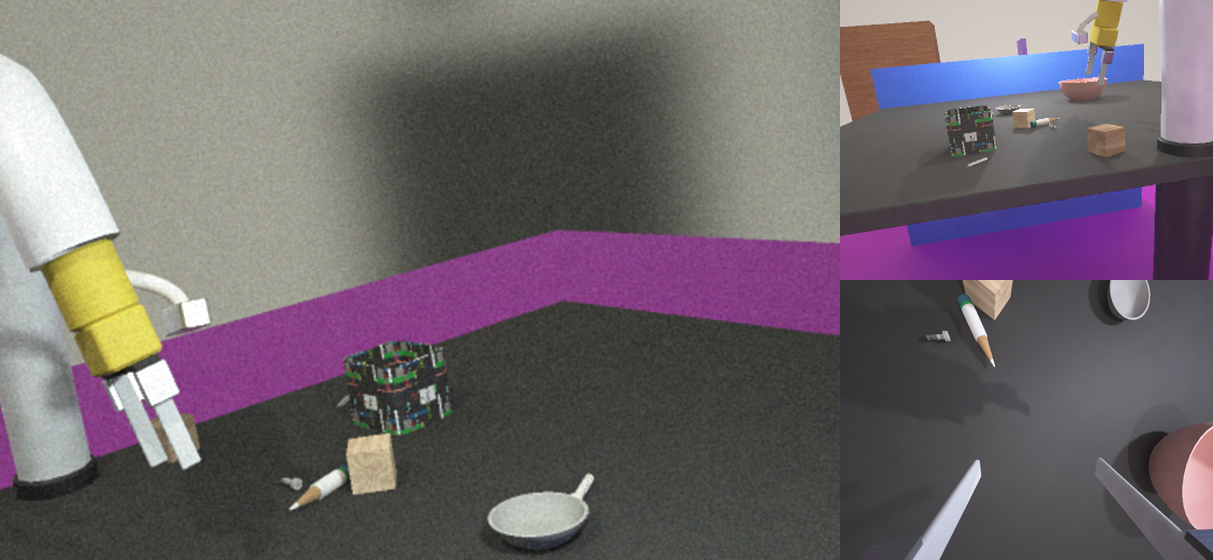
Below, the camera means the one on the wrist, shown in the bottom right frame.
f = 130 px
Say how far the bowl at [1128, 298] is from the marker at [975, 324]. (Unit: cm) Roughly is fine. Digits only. 27
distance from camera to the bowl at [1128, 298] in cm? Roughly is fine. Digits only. 23
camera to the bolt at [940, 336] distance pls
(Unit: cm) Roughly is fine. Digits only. 16
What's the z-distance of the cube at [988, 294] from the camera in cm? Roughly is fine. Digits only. 15
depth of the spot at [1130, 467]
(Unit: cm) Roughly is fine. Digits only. 26
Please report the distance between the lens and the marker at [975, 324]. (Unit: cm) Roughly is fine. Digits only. 16
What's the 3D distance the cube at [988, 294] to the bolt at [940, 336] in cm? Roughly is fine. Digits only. 7
